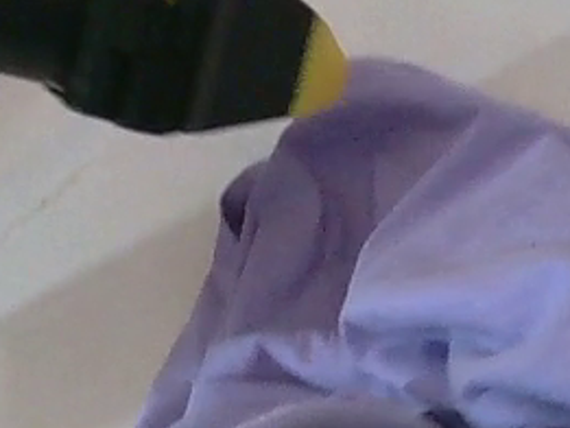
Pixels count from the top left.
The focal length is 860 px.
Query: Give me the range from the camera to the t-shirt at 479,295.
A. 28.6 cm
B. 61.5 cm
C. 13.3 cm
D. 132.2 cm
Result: A.
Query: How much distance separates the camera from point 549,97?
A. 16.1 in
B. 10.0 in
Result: A.
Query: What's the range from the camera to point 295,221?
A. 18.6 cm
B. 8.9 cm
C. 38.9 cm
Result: C.
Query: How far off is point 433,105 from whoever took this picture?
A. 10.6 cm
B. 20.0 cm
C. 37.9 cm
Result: C.
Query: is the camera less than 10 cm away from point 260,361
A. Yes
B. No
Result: B.
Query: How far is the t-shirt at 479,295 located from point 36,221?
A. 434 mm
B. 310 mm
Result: B.
